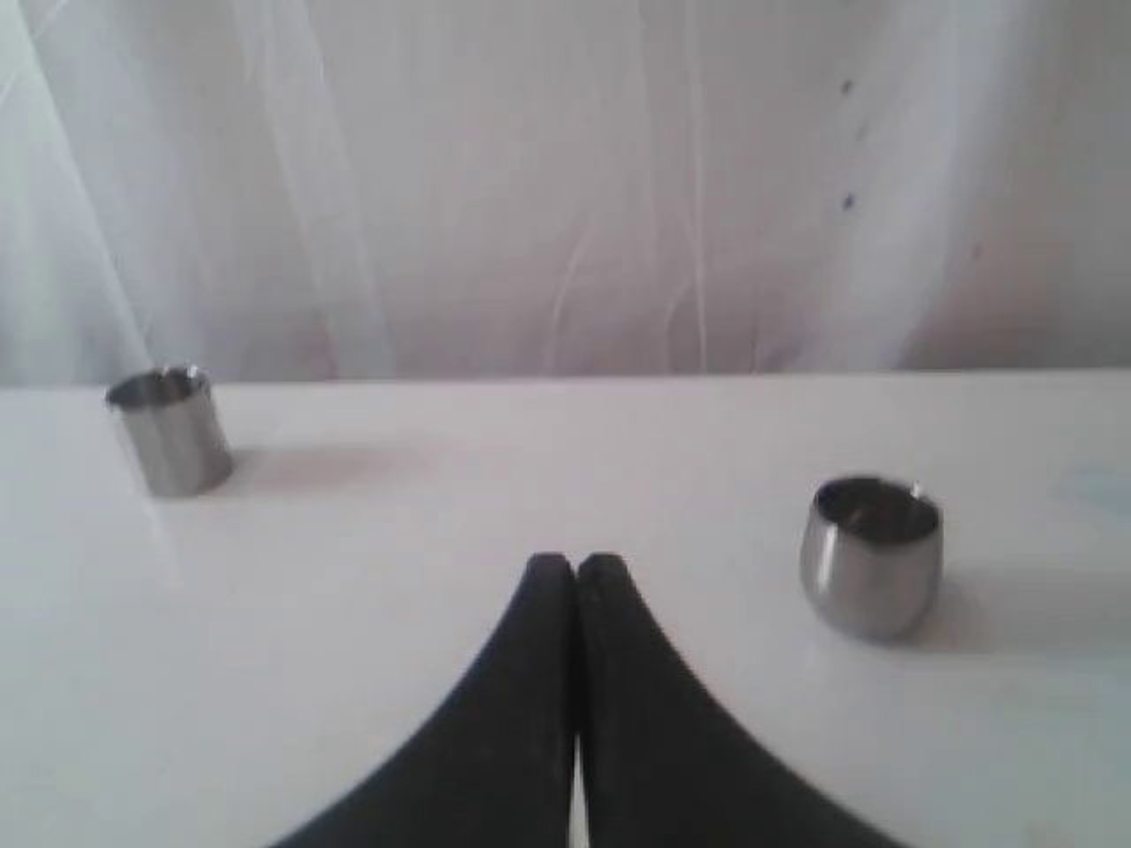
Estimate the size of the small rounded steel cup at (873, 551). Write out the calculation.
True size: about 9.1 cm
Endpoints: (854, 636), (890, 479)
Apparent size = sqrt((890 - 854)^2 + (636 - 479)^2) = 161 px
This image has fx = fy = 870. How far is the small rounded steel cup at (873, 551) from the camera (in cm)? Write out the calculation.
Depth = focal length * true size / apparent size = 870 * 9.1 / 161 = 49.2 cm
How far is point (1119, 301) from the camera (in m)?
0.806
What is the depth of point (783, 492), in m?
0.641
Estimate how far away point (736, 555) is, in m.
0.577
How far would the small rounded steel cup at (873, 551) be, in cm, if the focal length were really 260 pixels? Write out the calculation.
Depth = focal length * true size / apparent size = 260 * 9.1 / 161 = 14.7 cm
